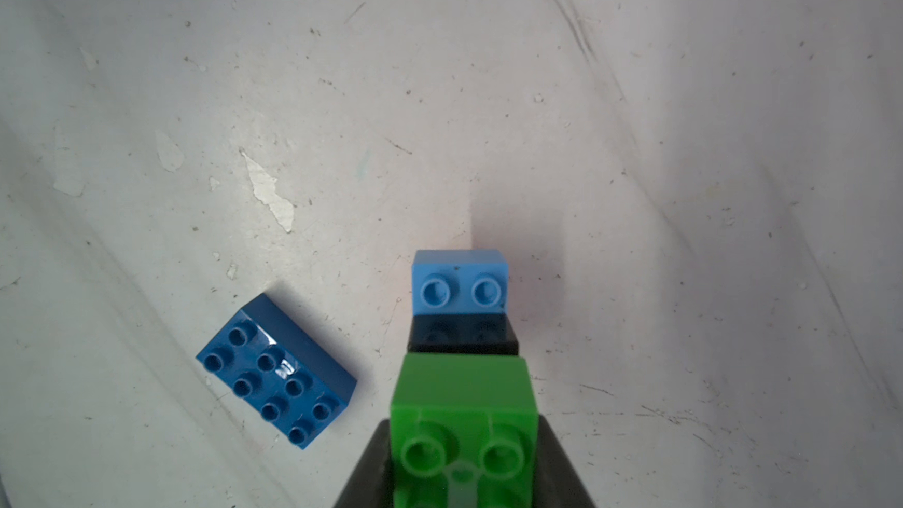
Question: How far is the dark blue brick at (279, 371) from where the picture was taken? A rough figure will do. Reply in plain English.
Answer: From the lens, the dark blue brick at (279, 371) is about 16 centimetres away.

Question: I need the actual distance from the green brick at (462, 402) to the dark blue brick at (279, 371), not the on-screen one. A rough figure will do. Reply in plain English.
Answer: Measured point to point, the green brick at (462, 402) and the dark blue brick at (279, 371) are 12 centimetres apart.

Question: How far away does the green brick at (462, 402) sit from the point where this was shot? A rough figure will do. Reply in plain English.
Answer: The depth of the green brick at (462, 402) is 7 centimetres.

